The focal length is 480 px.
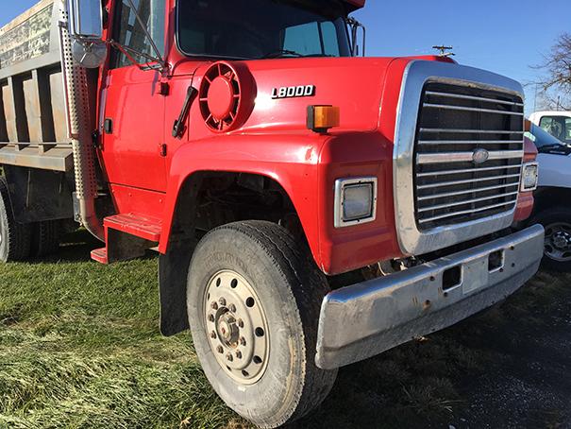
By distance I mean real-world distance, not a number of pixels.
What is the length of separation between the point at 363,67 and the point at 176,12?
1.41 m

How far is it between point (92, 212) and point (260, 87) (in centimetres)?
202

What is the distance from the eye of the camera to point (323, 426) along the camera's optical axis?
104 inches

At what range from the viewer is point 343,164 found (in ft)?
6.79

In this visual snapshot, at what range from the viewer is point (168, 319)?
309cm

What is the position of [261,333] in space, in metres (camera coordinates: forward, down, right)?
(2.41, 0.59, -0.12)

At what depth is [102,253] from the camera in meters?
3.76

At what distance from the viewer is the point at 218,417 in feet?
8.75

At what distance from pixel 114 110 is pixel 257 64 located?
4.68 feet

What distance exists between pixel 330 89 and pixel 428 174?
661 mm

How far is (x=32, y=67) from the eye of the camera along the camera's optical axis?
15.2 ft

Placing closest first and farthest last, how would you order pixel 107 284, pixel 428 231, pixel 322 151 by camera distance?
pixel 322 151 → pixel 428 231 → pixel 107 284

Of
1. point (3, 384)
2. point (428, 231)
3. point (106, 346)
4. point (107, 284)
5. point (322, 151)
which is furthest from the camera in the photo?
point (107, 284)

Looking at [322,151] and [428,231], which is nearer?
[322,151]

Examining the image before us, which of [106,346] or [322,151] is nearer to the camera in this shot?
[322,151]

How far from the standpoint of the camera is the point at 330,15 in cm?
407

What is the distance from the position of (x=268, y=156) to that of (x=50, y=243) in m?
4.49

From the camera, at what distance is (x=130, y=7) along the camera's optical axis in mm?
3275

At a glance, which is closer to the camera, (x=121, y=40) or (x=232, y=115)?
(x=232, y=115)

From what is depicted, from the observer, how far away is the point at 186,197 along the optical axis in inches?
113

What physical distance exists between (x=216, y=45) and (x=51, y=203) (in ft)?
9.33

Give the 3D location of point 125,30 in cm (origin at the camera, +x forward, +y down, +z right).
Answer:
(360, -137, -119)

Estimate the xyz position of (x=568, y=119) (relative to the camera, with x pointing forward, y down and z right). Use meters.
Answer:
(6.94, -1.36, 4.06)
